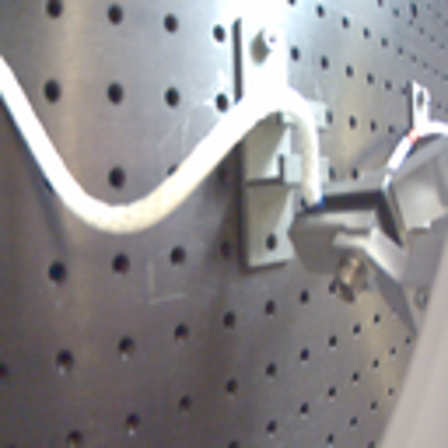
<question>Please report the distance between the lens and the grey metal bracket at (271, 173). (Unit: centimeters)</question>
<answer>16.6 centimeters</answer>
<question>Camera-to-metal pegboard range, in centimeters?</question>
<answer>14.0 centimeters</answer>
